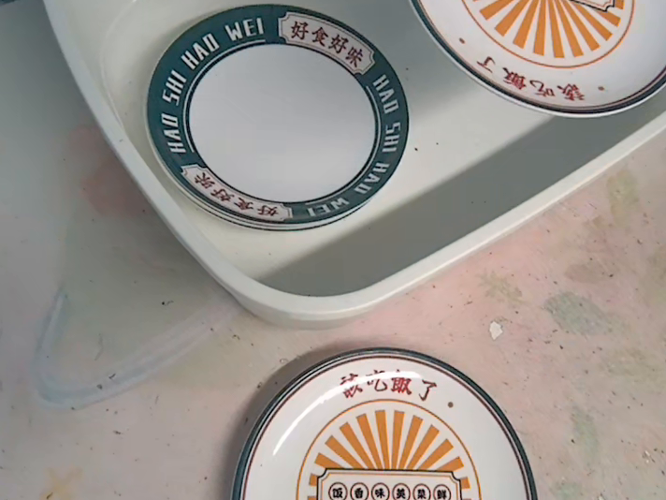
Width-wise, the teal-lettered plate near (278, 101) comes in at 18 cm.
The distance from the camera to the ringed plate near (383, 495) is 38 cm.
